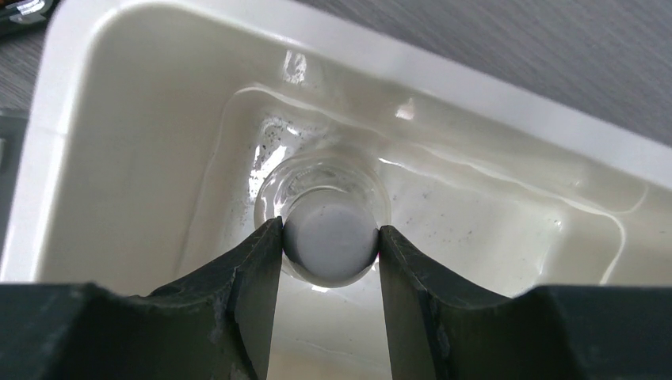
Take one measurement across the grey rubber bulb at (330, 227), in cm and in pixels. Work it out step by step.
Real size ~ 3.9 cm
Edges: (330, 190), (330, 286)
Size in pixels = 286 - 190 = 96 px
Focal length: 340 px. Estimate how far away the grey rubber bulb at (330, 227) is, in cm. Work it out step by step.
Depth = focal length * real size / size in pixels = 340 * 3.9 / 96 = 13.8 cm
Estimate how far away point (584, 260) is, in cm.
23.2
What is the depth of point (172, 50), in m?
0.108
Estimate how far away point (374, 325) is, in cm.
26.0
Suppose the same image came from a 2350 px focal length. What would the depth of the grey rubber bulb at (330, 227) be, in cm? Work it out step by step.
Depth = focal length * real size / size in pixels = 2350 * 3.9 / 96 = 95.5 cm
